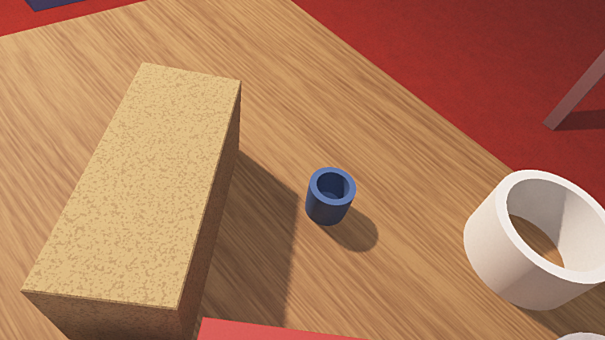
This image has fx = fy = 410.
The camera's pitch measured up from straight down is 40 deg.
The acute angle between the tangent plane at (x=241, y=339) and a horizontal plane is 0 deg.
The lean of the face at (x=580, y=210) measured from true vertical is 0 deg.
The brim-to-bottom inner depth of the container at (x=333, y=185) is 0.02m.
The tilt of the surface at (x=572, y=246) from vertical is 0 deg.
